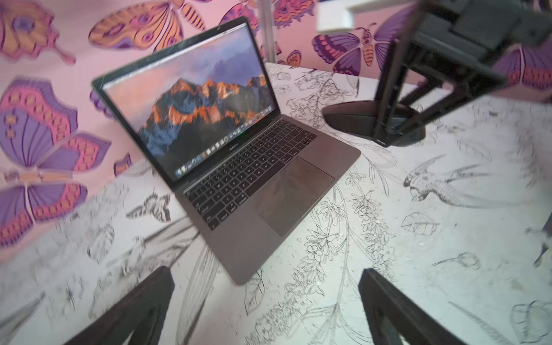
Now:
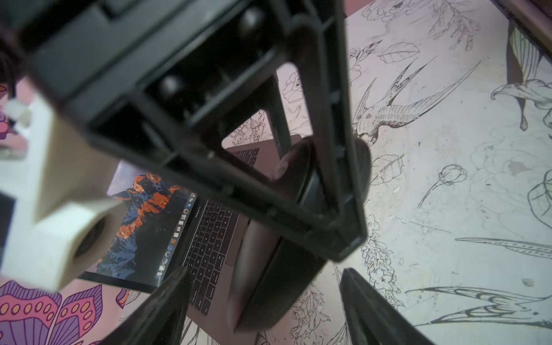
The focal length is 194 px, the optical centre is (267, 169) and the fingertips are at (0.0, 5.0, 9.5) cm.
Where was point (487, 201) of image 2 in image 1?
[484, 293]
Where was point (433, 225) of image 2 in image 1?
[437, 283]
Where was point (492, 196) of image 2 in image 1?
[489, 292]
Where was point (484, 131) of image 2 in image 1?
[507, 249]
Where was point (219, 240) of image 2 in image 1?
[247, 182]
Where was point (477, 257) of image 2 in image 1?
[458, 321]
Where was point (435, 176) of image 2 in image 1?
[456, 254]
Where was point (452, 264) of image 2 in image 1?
[438, 314]
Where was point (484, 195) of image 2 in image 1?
[484, 288]
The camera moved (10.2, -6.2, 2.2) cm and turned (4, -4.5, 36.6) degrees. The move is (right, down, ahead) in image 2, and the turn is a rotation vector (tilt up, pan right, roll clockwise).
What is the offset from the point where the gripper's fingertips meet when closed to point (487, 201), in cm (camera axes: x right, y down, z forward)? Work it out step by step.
Same point in image 1: (484, 293)
Lens distortion: small, but non-square pixels can throw off triangulation
Estimated depth ≈ 17.6 cm
Right of the camera ≈ 20.1 cm
Down from the camera ≈ 2.8 cm
From the fingertips = (right, down, depth) - fingertips = (20.1, 2.8, 17.6) - (0.0, 5.0, 9.5) = (20.1, -2.2, 8.1) cm
Between the fingers? no
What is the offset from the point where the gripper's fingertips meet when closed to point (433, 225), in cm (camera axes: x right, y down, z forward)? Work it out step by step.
Same point in image 1: (437, 283)
Lens distortion: small, but non-square pixels can throw off triangulation
Estimated depth ≈ 19.0 cm
Right of the camera ≈ 16.4 cm
Down from the camera ≈ 5.2 cm
From the fingertips = (right, down, depth) - fingertips = (16.4, 5.2, 19.0) - (0.0, 5.0, 9.5) = (16.4, 0.2, 9.5) cm
Between the fingers? no
